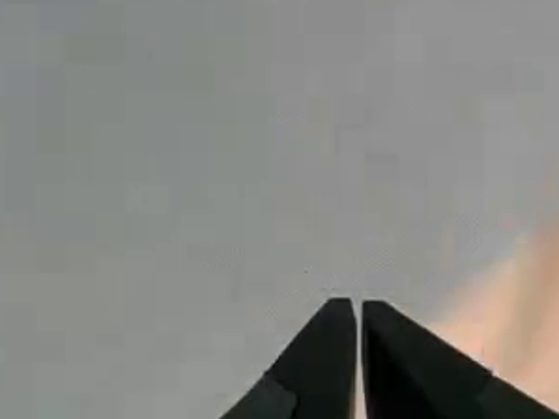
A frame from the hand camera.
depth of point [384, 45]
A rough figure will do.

about 0.16 m

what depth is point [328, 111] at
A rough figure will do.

about 0.16 m

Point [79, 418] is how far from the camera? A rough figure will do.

about 0.17 m

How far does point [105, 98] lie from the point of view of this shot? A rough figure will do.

about 0.14 m

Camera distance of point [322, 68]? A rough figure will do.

about 0.15 m

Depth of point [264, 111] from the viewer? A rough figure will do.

about 0.15 m

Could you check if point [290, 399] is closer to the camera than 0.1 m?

yes

